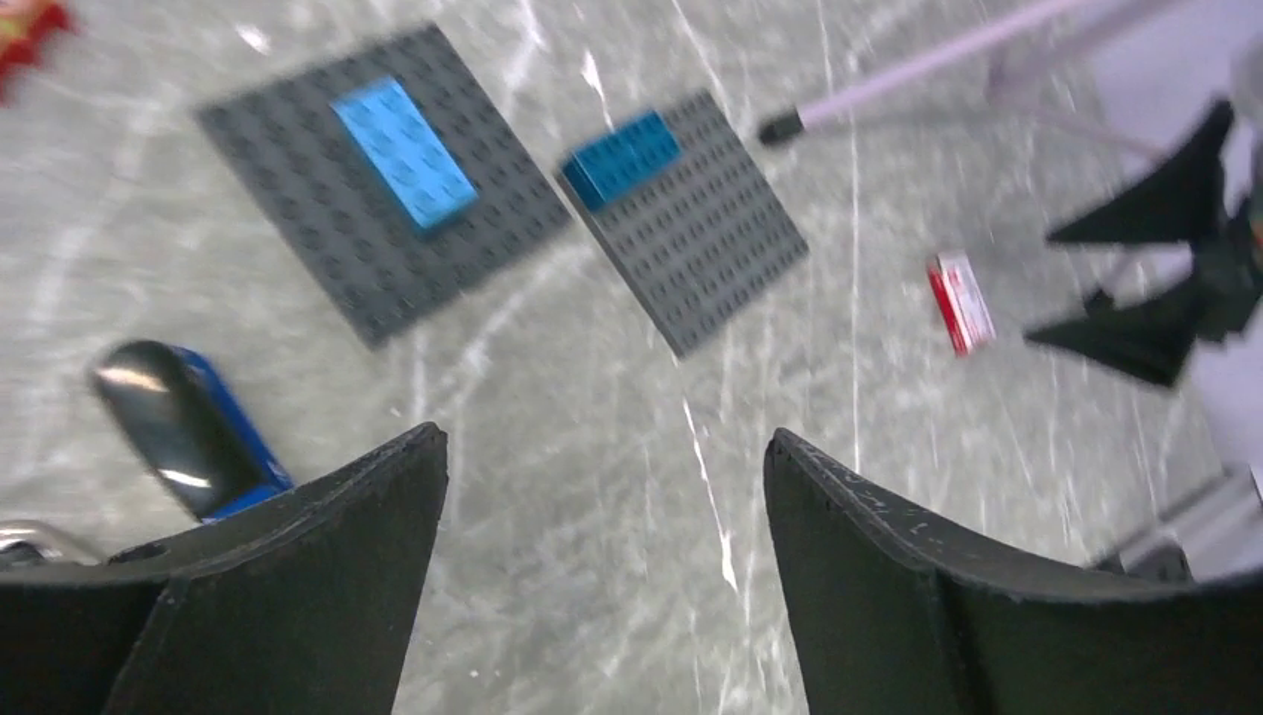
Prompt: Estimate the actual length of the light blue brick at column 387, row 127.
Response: It's 6.9 centimetres long.

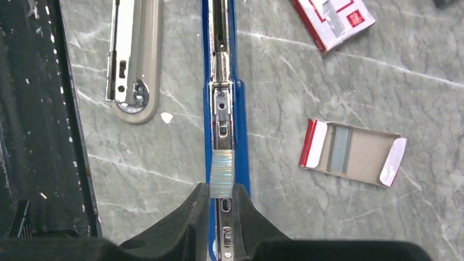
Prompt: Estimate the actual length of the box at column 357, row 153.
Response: It's 7.3 centimetres long.

